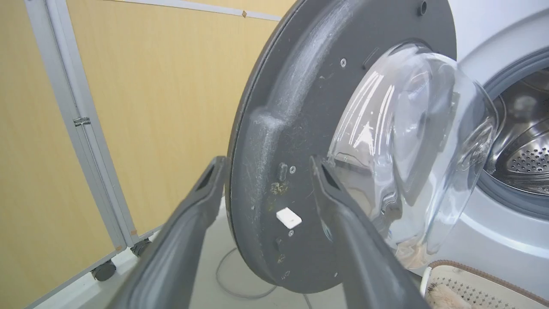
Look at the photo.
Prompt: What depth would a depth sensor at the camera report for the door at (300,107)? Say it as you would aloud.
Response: Seventeen centimetres

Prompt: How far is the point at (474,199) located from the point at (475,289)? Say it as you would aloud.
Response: Twenty-two centimetres

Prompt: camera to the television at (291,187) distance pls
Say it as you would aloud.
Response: No television visible

